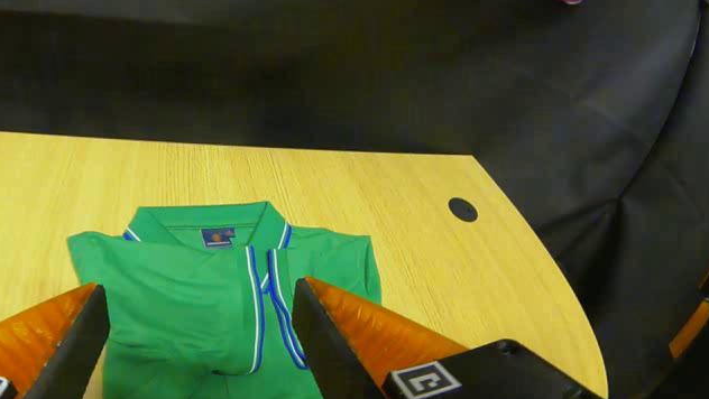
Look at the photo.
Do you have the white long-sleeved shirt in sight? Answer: No
